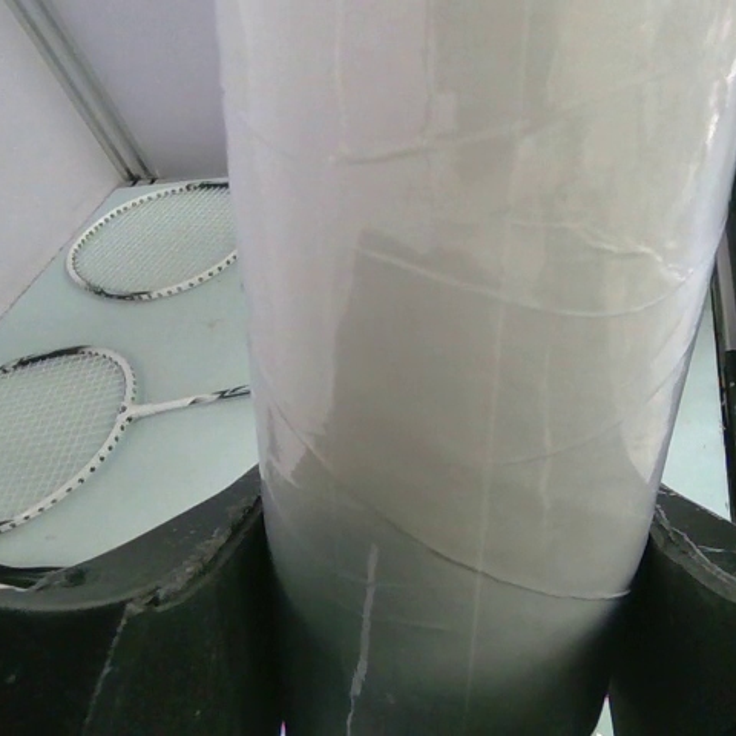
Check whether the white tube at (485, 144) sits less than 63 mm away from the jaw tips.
No
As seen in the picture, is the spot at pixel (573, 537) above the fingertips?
No
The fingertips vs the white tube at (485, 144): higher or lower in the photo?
Lower
